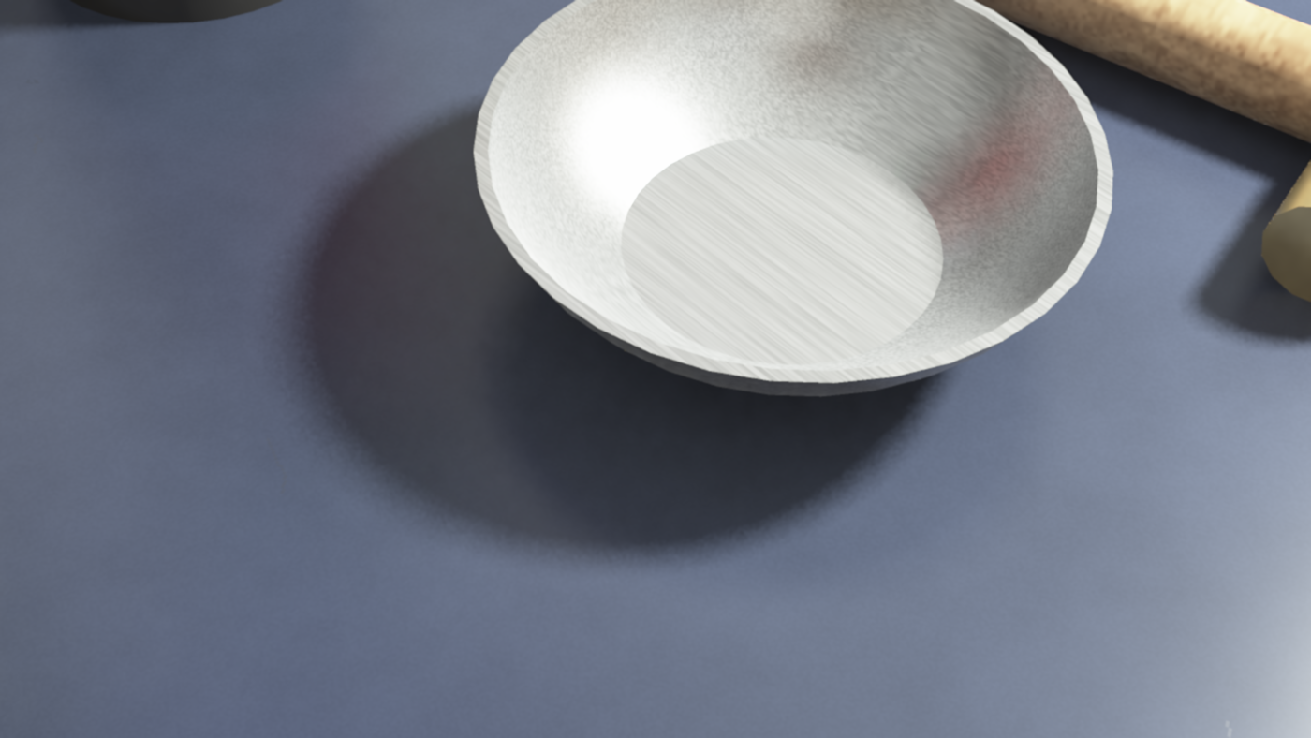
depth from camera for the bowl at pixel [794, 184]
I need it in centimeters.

40.4

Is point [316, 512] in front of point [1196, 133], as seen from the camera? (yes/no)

yes

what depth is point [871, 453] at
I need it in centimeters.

35.7

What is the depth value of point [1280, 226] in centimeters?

38.0

